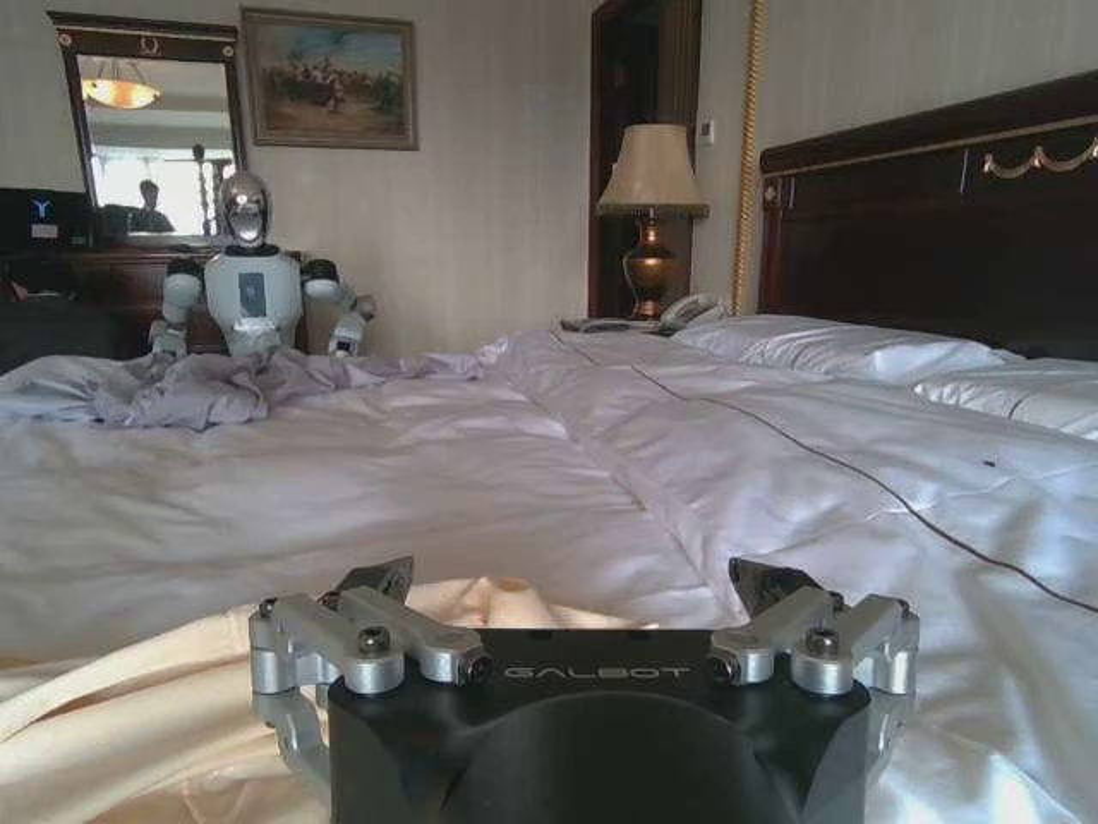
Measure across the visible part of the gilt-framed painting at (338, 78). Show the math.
Physical size ≈ 79.1 cm
Edges: (249, 78), (414, 78)
Size in the image = 414 − 249 = 165 px
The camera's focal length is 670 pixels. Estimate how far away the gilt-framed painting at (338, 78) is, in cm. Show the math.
Distance from the camera = focal length × physical size / size in the image = 670 × 79.1 / 165 = 321.2 cm
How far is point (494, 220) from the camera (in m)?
3.71
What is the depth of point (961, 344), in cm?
144.1
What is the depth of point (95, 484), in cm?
75.2
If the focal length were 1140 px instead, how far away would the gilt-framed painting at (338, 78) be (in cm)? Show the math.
Distance from the camera = focal length × physical size / size in the image = 1140 × 79.1 / 165 = 546.5 cm
